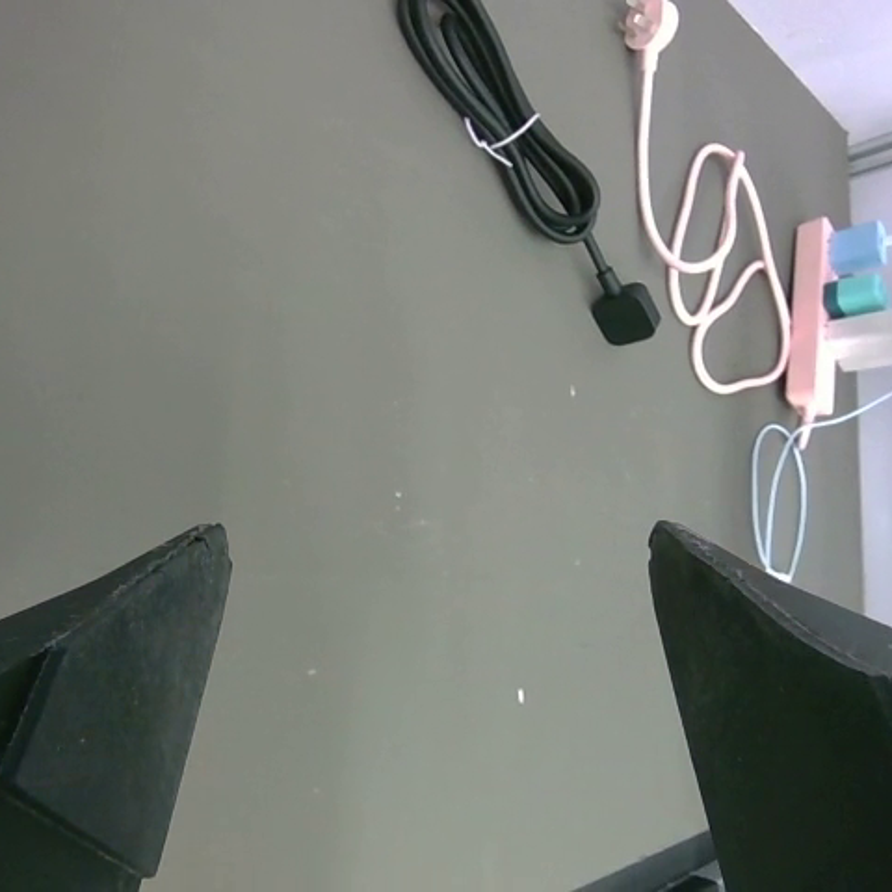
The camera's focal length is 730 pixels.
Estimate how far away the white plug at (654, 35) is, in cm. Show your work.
Physical span ≈ 3.5 cm
Edge pixels: (625, 35), (675, 35)
Apparent span = 675 − 625 = 50 px
Distance from the camera = focal length × physical span / apparent span = 730 × 3.5 / 50 = 51.1 cm
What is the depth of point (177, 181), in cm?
29.1
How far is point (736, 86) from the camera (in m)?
0.65
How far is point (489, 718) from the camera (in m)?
0.39
